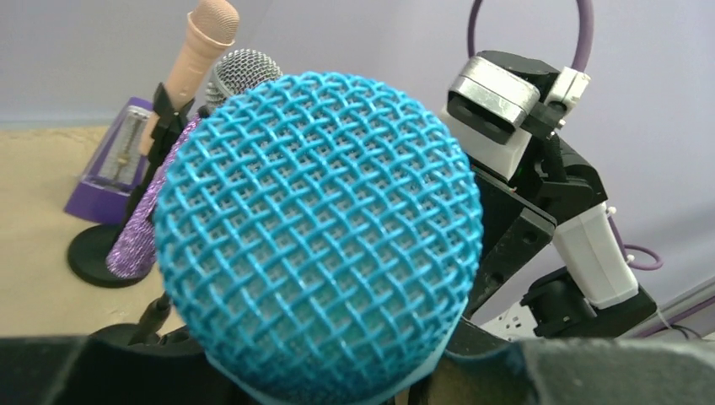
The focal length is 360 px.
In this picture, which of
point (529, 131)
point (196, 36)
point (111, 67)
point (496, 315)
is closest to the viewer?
point (529, 131)

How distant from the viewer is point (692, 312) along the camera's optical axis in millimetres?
617

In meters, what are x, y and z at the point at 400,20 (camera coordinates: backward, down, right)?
(-0.732, -0.375, 0.077)

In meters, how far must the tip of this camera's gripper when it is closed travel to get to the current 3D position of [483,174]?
0.121

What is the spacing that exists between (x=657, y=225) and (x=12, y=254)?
0.988 m

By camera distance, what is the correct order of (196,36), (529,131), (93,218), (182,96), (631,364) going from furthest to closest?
(93,218) > (182,96) > (196,36) > (529,131) > (631,364)

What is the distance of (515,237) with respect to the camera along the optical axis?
0.216 meters

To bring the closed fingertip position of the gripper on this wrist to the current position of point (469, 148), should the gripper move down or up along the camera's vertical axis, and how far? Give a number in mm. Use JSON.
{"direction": "up", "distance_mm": 60}

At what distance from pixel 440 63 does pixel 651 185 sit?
17.18 inches

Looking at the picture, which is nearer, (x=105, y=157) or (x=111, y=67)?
(x=105, y=157)

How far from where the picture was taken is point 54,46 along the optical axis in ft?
1.863

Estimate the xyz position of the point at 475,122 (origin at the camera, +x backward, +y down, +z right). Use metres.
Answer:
(-0.207, -0.047, 0.064)

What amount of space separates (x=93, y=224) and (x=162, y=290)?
0.151m

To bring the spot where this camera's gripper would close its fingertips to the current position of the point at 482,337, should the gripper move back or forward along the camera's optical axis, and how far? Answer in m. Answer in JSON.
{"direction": "back", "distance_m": 0.075}

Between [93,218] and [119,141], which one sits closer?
[119,141]

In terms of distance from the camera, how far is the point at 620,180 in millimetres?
637

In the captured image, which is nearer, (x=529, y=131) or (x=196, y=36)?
(x=529, y=131)

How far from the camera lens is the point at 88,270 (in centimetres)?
49.6

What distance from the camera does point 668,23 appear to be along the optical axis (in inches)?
21.87

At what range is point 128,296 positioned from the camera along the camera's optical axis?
518 millimetres

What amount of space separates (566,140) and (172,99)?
63.9 cm

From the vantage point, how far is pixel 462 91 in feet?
0.643

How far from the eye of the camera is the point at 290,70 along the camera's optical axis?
861 mm

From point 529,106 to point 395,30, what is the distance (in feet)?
2.057

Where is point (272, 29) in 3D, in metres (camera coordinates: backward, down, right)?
(-0.857, -0.418, -0.215)

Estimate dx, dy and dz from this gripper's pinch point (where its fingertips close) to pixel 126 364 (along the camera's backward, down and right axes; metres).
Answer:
(0.108, -0.006, -0.019)

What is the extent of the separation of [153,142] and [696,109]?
2.603 ft
